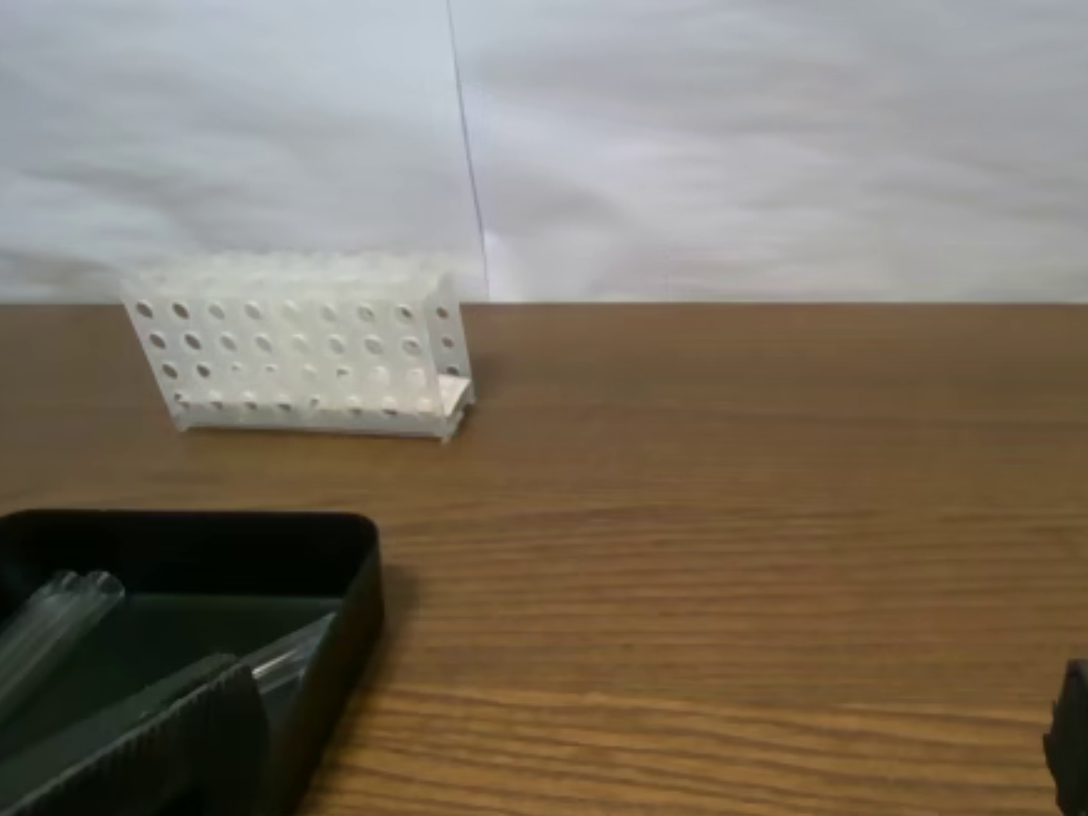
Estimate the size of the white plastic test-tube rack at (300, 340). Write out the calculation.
True size ≈ 19.6 cm
Edges: (142, 339), (466, 348)
Apparent size = √((466 − 142)² + (348 − 339)²) = 324 px
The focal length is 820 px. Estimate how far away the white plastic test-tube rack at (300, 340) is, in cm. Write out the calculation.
Distance = focal length × true size / apparent size = 820 × 19.6 / 324 = 49.6 cm
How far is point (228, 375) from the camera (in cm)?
48.9
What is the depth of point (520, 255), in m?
0.635
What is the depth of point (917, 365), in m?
0.541
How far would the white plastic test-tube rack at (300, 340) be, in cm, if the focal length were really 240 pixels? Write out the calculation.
Distance = focal length × true size / apparent size = 240 × 19.6 / 324 = 14.5 cm
